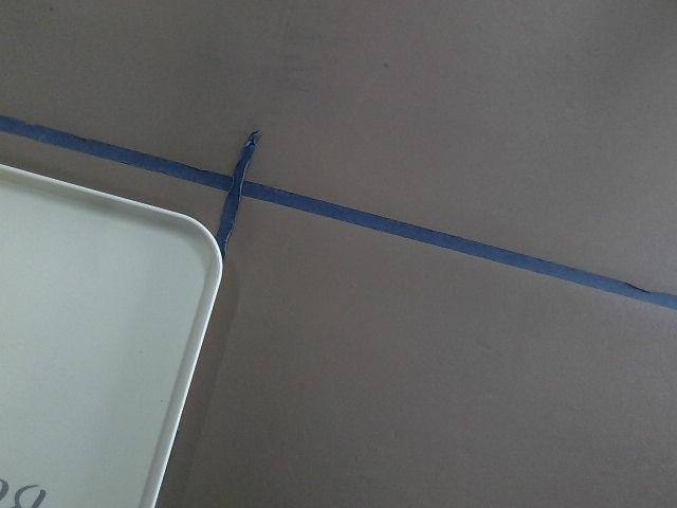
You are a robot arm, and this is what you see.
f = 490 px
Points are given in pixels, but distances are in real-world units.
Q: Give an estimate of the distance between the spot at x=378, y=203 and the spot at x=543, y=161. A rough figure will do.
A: 5 inches
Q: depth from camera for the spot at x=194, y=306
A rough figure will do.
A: 12 inches
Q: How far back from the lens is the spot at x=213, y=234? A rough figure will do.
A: 13 inches
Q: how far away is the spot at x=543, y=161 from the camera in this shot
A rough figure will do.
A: 14 inches
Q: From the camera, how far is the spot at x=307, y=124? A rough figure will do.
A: 13 inches
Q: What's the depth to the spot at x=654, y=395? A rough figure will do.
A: 14 inches
